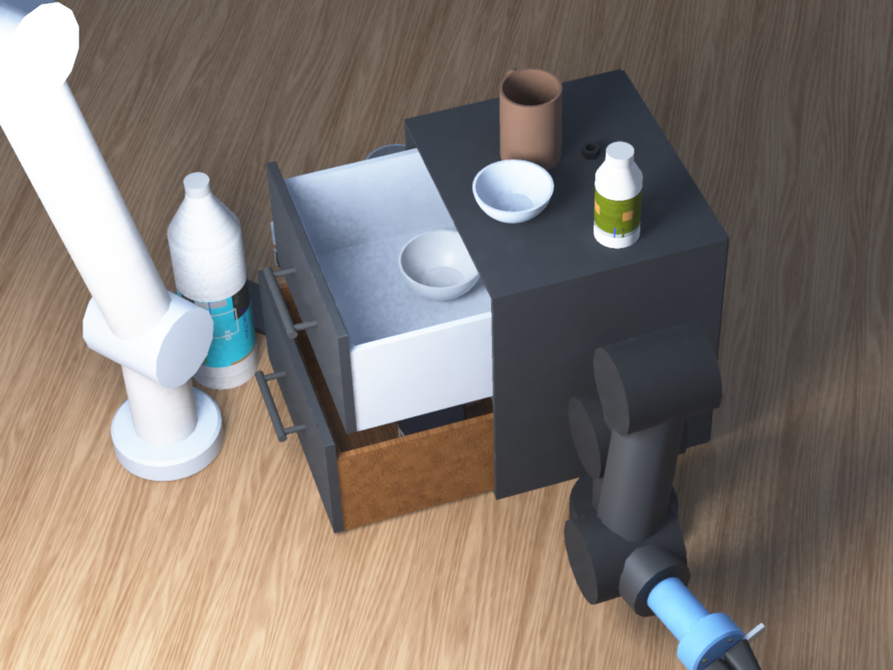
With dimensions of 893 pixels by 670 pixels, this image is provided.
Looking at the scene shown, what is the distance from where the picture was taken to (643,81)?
302.5 centimetres

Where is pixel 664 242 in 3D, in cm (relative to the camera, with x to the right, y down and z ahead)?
(24.0, -10.3, 229.6)

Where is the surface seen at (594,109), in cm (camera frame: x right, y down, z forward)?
(17.5, -26.7, 245.8)

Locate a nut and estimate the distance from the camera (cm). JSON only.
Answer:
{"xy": [590, 150], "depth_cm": 240.6}

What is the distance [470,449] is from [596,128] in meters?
0.403

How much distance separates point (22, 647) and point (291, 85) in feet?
3.372

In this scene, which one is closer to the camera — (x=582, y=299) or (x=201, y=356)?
(x=582, y=299)

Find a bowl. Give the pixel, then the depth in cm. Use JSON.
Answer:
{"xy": [438, 265], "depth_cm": 250.7}

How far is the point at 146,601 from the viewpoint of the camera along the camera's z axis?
7.845ft

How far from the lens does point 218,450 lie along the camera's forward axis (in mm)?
2540

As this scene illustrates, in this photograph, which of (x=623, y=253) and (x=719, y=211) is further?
(x=719, y=211)

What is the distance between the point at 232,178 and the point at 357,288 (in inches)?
18.99

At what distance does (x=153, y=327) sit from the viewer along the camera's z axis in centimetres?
236.1

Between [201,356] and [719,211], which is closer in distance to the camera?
[201,356]

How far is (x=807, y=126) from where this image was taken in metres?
2.945

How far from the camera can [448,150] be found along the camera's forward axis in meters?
2.414

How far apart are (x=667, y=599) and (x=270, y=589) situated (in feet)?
1.576

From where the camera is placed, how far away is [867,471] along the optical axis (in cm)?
249.6

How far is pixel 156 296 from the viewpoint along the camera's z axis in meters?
2.337
